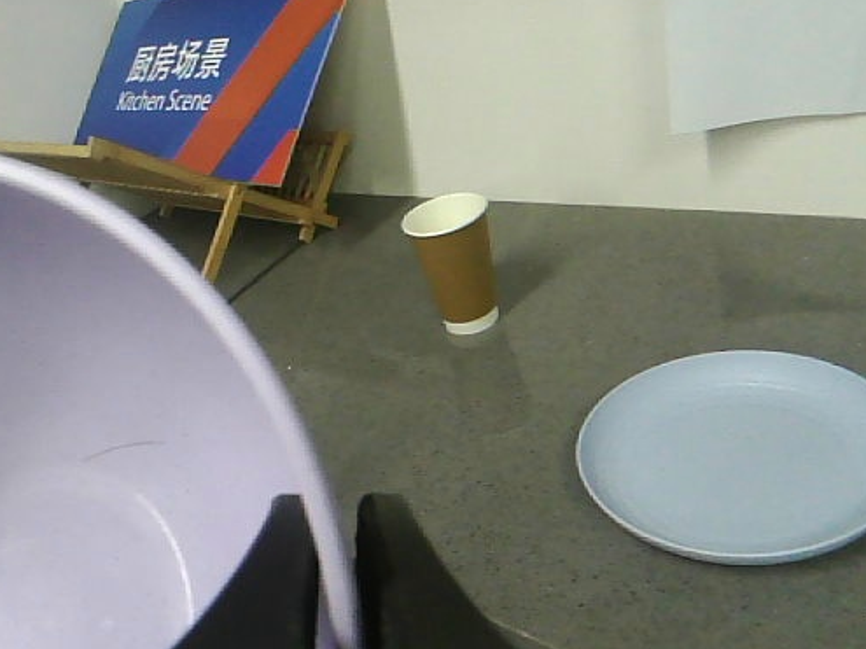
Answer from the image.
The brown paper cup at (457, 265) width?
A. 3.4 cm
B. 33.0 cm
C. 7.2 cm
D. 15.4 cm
C. 7.2 cm

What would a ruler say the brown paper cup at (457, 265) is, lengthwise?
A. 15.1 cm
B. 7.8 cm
A. 15.1 cm

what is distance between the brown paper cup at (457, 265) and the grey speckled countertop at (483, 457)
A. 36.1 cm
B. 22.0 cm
B. 22.0 cm

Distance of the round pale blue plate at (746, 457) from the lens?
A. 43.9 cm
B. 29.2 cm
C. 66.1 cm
C. 66.1 cm

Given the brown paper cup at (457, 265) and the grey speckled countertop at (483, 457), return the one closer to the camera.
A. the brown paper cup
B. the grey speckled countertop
B. the grey speckled countertop

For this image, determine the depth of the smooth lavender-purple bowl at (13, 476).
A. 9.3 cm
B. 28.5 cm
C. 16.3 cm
C. 16.3 cm

